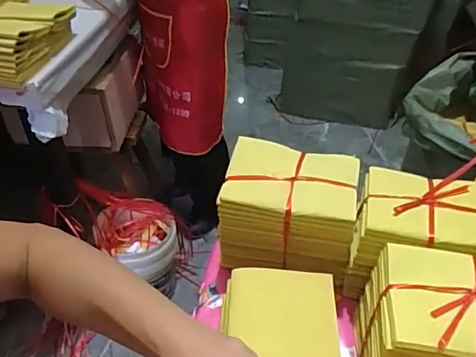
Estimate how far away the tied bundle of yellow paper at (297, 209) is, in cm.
61.2
